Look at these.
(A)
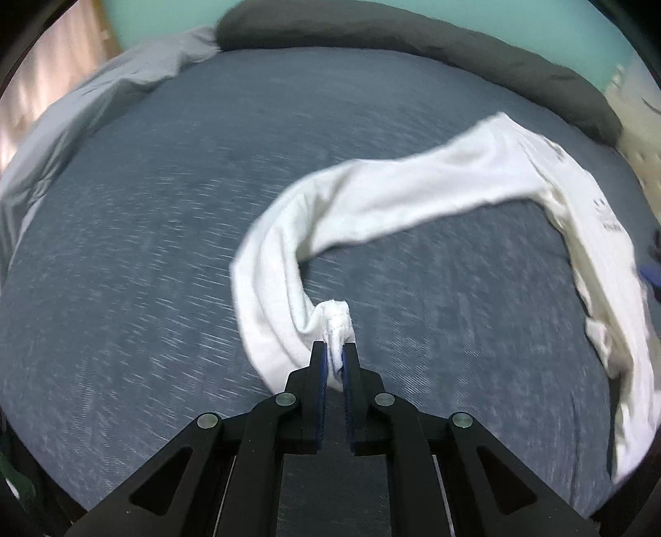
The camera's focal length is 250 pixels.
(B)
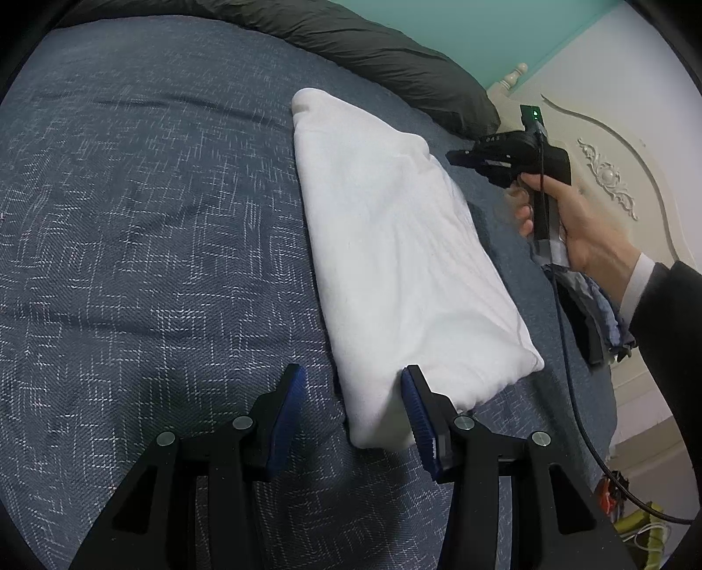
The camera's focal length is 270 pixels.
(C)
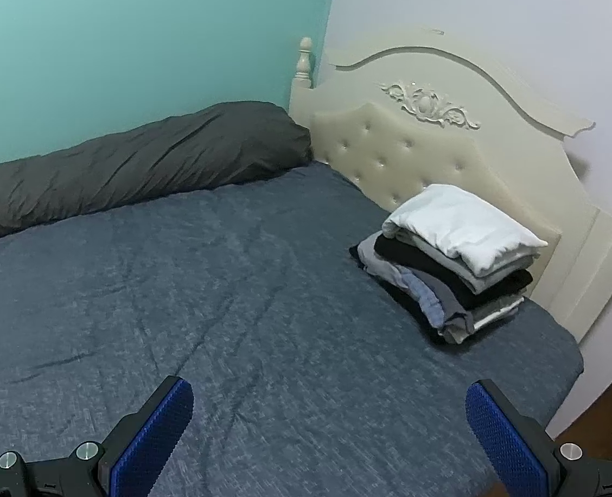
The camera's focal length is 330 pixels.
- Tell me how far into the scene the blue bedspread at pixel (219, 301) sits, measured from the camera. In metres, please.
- It's 0.679m away.
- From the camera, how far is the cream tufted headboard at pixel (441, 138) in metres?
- Estimated at 0.859m.
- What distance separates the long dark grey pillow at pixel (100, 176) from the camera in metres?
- I'd estimate 0.903m.
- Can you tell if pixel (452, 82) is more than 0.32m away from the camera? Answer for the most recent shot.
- yes
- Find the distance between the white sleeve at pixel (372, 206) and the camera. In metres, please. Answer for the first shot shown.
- That's 0.207m.
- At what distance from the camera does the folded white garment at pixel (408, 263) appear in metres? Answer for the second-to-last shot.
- Looks like 0.176m.
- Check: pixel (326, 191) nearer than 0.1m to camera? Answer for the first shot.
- no
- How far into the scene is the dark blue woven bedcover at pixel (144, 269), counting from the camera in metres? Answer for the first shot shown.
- I'd say 0.175m.
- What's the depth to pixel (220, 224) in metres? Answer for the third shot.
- About 0.938m from the camera.
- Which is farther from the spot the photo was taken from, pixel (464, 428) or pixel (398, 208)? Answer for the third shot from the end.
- That's pixel (398, 208).
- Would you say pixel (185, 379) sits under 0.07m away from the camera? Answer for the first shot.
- no
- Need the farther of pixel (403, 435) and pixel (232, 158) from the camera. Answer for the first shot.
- Farther: pixel (232, 158)
